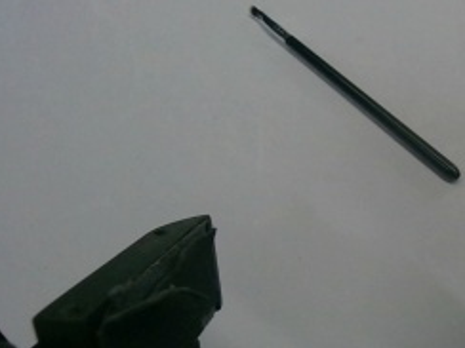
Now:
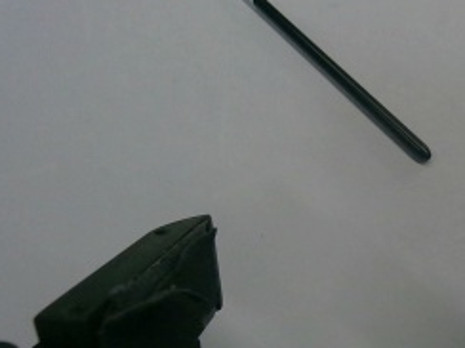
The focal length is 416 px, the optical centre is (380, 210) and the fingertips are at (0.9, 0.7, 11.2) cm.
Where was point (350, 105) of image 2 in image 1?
[379, 131]
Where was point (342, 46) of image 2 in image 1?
[369, 77]
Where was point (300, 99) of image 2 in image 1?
[331, 128]
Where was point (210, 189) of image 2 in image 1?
[249, 213]
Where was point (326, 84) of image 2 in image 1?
[356, 113]
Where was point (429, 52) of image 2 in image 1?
[453, 77]
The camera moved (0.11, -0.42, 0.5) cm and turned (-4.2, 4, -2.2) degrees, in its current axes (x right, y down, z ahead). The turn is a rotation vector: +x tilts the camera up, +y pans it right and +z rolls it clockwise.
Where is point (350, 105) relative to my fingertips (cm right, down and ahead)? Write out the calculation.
Same point in image 1: (379, 131)
Lens distortion: small
Without the rotation = (379, 131) rotated by (4.2, -4, 2.2) degrees = (353, 98)
Disparity in y = 98 - 105 = -7 px, too small to triangulate
Depth ≈ 17.6 cm
Right of the camera = (x - centre x) · depth / focal length = (350 - 380) · 17.6 / 416 = -1.3 cm
Down from the camera = (y - centre y) · depth / focal length = (105 - 210) · 17.6 / 416 = -4.4 cm
Offset = (right, down, depth) - fingertips = (-1.3, -4.4, 17.6) - (0.9, 0.7, 11.2) = (-2.2, -5.1, 6.4) cm
Between the fingers? no
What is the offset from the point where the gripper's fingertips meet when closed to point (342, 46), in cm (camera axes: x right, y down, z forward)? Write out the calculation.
Same point in image 1: (369, 77)
Lens distortion: small
Without the rotation = (369, 77) rotated by (4.2, -4, 2.2) degrees = (345, 41)
Disparity in y = 41 - 46 = -5 px, too small to triangulate
Depth ≈ 18.9 cm
Right of the camera = (x - centre x) · depth / focal length = (342 - 380) · 18.9 / 416 = -1.7 cm
Down from the camera = (y - centre y) · depth / focal length = (46 - 210) · 18.9 / 416 = -7.5 cm
Offset = (right, down, depth) - fingertips = (-1.7, -7.5, 18.9) - (0.9, 0.7, 11.2) = (-2.6, -8.2, 7.7) cm
Between the fingers? no
